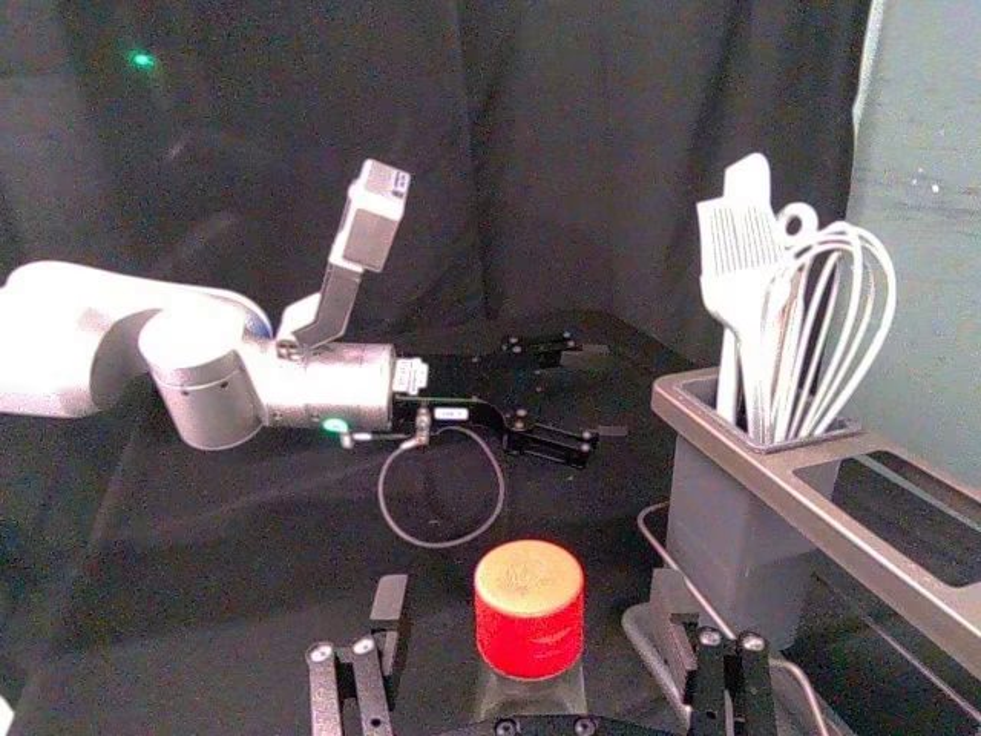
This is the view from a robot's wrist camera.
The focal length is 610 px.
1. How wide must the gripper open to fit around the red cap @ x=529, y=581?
Approximately 2.8 centimeters
